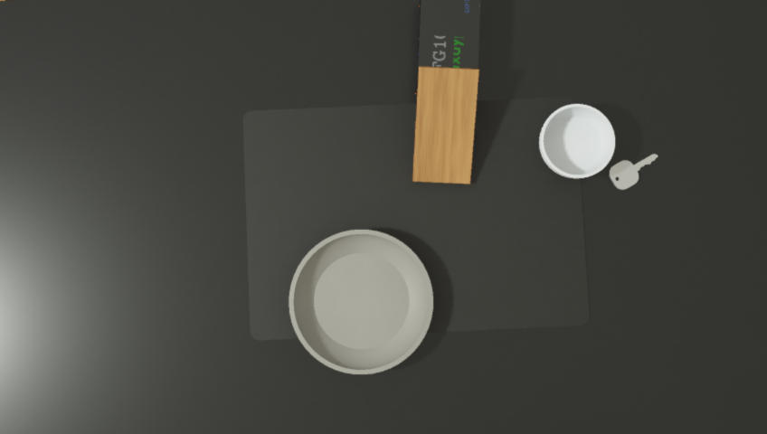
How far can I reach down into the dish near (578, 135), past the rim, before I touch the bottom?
2 cm

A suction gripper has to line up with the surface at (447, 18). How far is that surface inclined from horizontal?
0°

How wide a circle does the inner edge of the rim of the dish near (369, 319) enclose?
13 cm

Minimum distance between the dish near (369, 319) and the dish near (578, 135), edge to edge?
15 cm

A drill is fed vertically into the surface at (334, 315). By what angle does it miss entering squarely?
0°

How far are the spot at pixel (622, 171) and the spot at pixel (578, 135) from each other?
6 cm

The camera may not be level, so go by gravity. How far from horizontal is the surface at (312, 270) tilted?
41°

